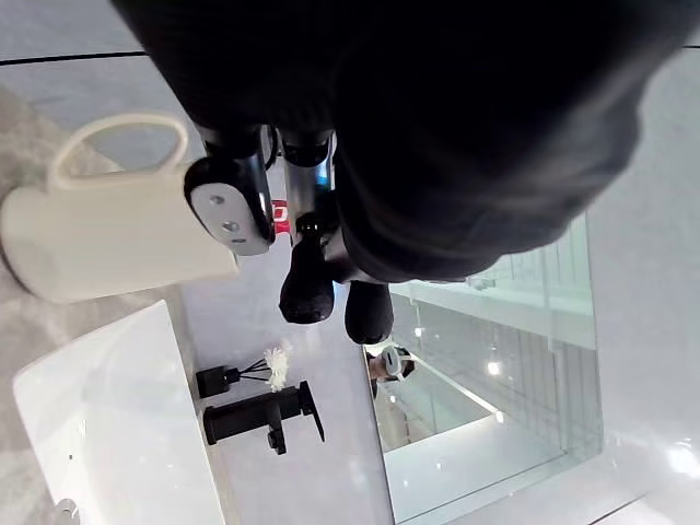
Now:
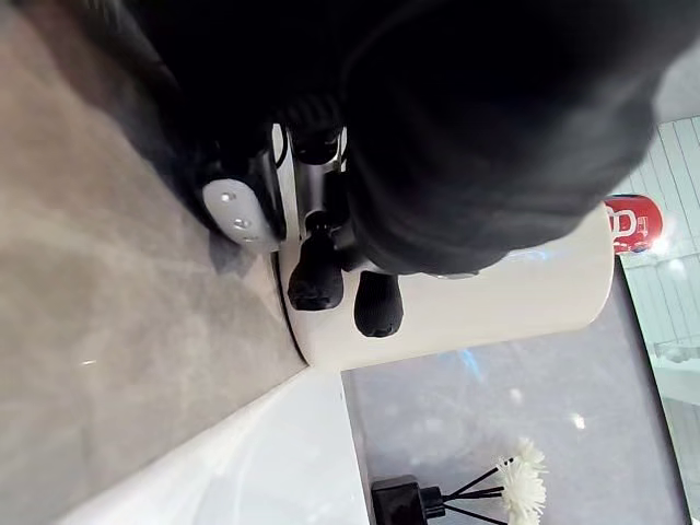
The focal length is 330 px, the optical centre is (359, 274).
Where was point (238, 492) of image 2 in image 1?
[106, 372]
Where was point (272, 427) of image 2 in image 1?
[123, 341]
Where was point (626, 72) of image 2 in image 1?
on the gripper
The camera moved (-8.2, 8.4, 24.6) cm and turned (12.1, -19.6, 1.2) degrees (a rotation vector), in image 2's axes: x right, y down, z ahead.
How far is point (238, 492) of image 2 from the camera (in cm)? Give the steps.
In image 1: (106, 372)
Lens distortion: small
Without the rotation = (106, 372) rotated by (-12.1, 19.6, -1.2) degrees = (243, 433)
Shift in y = 433 - 492 = -59 px
Pixels from centre = 433 - 274 = 159 px
Depth = (focal length × move down - pixels from centre × move ahead) / shift = (330 × 8.4 - 159 × 24.6) / (-59) = (2772 - 3911.4) / (-59) = -1139.4 / (-59) = 19.3 cm
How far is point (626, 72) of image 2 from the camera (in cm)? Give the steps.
In image 1: it moves with the camera, so can't triangulate
Depth ≈ 3.9 cm
